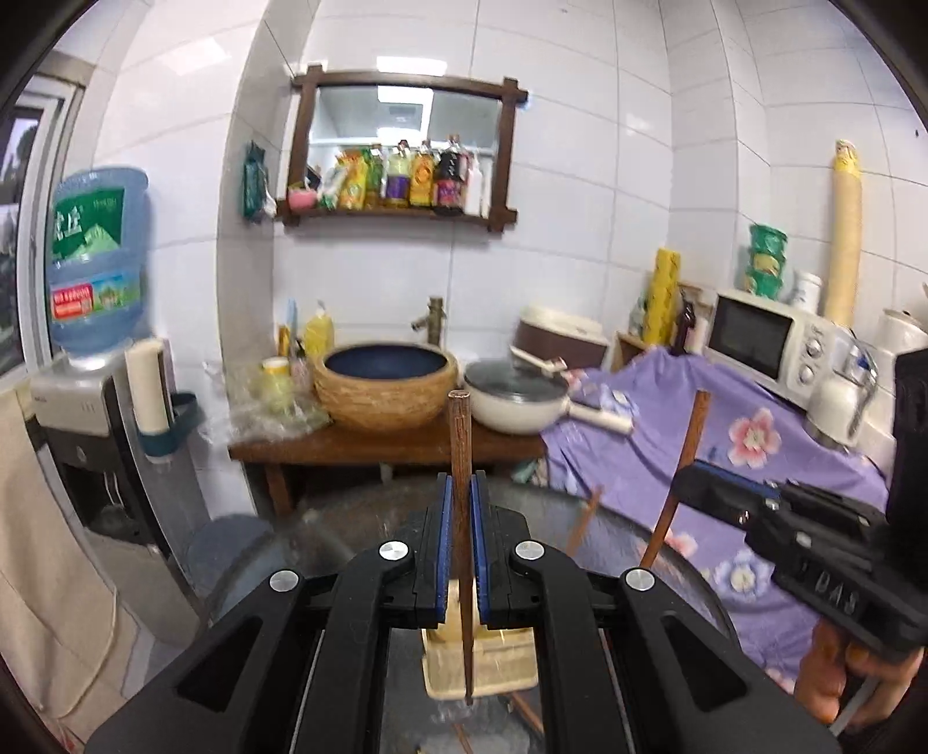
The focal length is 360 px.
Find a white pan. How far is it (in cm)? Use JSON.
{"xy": [514, 401], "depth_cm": 83.5}
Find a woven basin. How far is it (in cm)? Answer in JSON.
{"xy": [369, 385], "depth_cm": 76.9}
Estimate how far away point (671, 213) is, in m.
1.17
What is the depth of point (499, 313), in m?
1.22
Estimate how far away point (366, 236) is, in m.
1.03
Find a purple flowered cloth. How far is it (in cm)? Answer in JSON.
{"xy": [755, 435], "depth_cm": 68.5}
